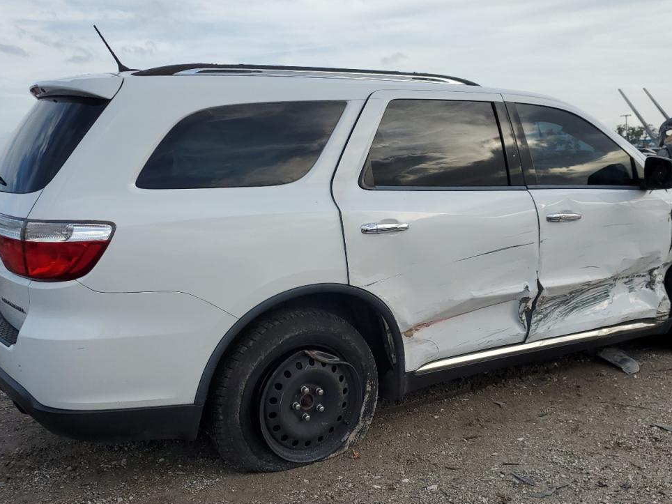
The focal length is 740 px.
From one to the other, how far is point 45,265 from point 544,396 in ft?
9.30

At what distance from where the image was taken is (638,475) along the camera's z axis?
10.7ft

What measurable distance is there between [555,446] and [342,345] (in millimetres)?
1207

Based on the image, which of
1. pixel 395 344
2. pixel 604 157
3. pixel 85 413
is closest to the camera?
pixel 85 413

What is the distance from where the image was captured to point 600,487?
3.16 metres

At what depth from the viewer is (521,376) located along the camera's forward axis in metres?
4.61

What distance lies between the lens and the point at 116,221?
2872mm

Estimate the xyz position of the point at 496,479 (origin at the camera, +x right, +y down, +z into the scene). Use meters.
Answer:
(0.72, 1.03, 3.29)

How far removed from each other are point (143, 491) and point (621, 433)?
7.73 ft

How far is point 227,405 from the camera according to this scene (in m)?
3.14

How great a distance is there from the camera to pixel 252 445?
3301 millimetres

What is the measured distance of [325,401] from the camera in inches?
133

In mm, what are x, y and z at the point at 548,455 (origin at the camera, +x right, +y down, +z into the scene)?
(1023, 978, 3506)

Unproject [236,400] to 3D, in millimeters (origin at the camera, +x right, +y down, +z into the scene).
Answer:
(-421, 632, 3153)

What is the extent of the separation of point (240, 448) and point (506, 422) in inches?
58.9

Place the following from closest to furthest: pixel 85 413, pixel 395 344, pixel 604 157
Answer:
pixel 85 413, pixel 395 344, pixel 604 157

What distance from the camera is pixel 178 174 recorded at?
3.08 meters

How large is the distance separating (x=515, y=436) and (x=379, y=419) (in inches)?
29.3

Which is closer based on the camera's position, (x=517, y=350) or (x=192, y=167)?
(x=192, y=167)

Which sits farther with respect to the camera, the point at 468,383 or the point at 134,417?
the point at 468,383

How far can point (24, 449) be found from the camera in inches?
150

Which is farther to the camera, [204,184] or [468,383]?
[468,383]

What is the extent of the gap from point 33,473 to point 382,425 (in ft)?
5.71
